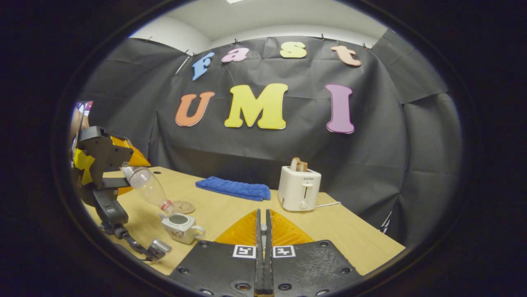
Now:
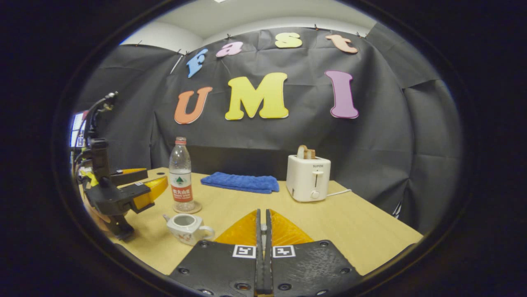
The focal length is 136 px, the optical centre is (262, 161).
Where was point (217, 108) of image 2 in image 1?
[218, 114]
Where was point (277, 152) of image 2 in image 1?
[271, 162]
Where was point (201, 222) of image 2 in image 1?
[193, 222]
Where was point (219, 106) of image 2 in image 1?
[220, 112]
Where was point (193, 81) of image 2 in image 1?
[197, 84]
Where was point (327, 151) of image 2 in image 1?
[320, 164]
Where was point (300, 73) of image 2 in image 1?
[301, 85]
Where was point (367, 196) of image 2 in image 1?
[355, 209]
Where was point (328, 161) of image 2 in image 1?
[319, 175]
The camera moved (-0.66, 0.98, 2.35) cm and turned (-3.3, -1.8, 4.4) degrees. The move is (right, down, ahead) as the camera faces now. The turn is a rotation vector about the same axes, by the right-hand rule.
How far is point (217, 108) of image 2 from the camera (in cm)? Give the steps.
In image 1: (218, 114)
Lens distortion: too large to triangulate
Estimated depth ≈ 74.6 cm
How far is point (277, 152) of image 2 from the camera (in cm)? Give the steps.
In image 1: (271, 162)
Lens distortion: small
Without the rotation = (271, 162) rotated by (3.3, 1.8, -4.4) degrees = (275, 153)
Parallax in x = 275 - 277 = -2 px, too small to triangulate
Estimated depth ≈ 69.3 cm
